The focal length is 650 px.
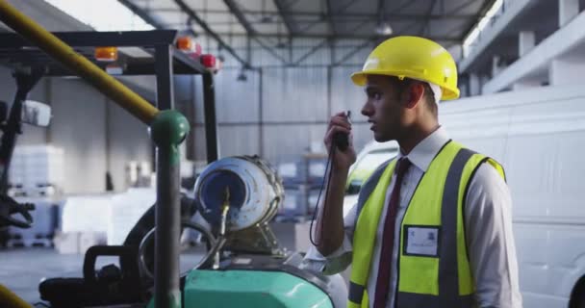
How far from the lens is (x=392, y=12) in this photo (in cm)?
2414

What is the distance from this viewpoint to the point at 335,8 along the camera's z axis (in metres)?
24.0

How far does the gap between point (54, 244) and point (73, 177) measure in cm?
585

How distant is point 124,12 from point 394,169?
19249mm

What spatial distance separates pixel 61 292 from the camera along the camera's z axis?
13.1 feet

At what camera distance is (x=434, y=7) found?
950 inches

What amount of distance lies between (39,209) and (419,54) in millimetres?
14176

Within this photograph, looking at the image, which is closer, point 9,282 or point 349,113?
point 349,113

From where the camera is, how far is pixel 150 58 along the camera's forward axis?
424 centimetres

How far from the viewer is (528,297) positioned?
596cm

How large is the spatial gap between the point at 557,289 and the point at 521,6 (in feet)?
40.3

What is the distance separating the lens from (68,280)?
4.04m

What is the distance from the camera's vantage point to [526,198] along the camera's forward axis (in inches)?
233

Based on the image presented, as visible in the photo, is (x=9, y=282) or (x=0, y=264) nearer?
(x=9, y=282)

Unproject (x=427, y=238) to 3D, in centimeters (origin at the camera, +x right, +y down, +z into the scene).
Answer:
(39, 24, 188)

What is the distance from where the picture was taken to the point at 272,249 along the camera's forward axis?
3.81 metres

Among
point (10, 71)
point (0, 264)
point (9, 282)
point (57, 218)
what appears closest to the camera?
point (10, 71)

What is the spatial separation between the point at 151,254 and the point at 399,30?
2387 centimetres

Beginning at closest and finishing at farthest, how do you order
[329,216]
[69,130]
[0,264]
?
[329,216]
[0,264]
[69,130]

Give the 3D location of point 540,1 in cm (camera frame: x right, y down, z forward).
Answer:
(601, -370, 1573)

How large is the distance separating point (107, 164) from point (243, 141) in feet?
22.2

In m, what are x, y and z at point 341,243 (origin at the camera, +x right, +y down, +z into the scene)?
(0.16, 0.30, 2.20)

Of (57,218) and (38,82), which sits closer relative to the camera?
(38,82)
